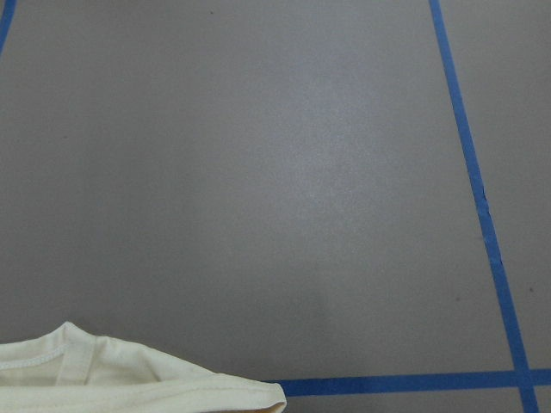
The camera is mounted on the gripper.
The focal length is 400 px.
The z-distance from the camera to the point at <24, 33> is thirty-five centimetres.
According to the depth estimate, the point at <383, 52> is thirty-six centimetres from the camera.
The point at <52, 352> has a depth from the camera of twenty-five centimetres.
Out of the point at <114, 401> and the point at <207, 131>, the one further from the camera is the point at <207, 131>.
